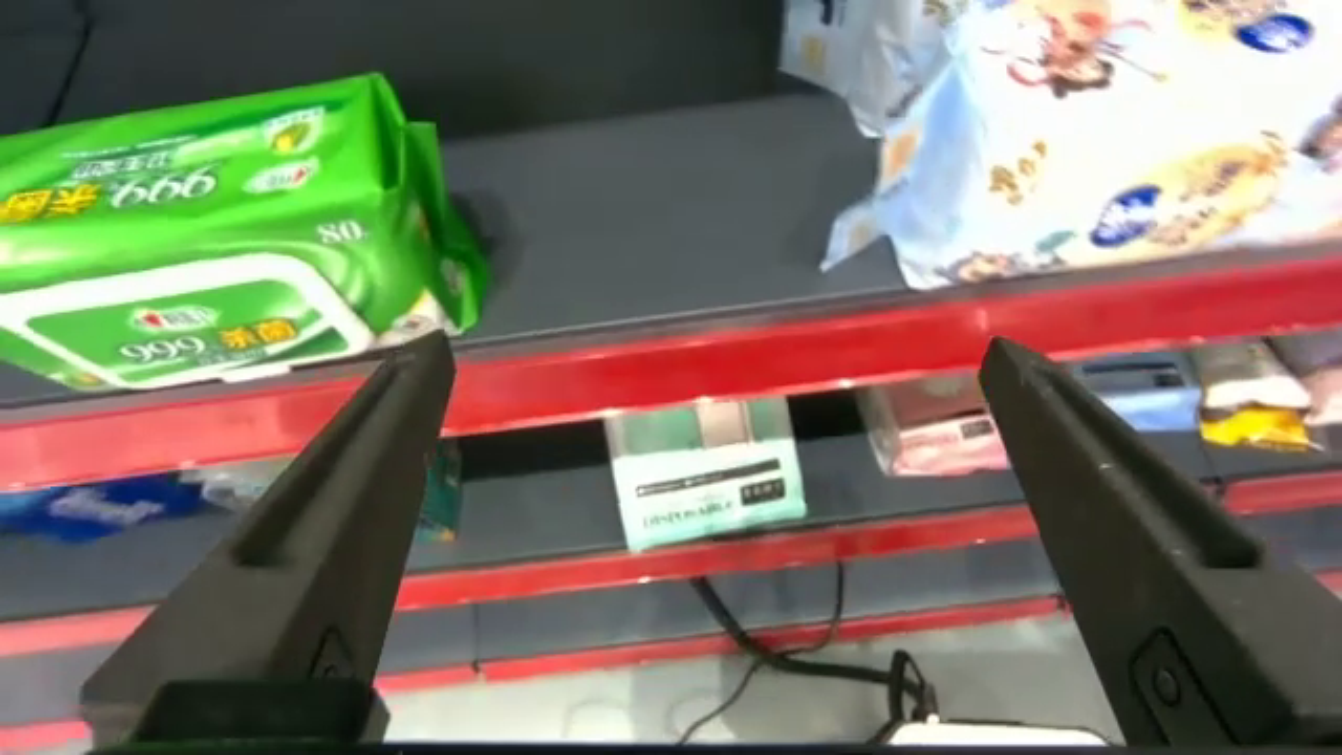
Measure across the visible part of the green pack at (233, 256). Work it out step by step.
Actual size ≈ 10.7 cm
Edge pixels: (208, 102), (253, 376)
Size in the image = sqrt((253 - 208)^2 + (376 - 102)^2) = 278 px
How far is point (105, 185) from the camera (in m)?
0.24
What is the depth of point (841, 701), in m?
1.08
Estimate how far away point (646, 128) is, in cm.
37.3
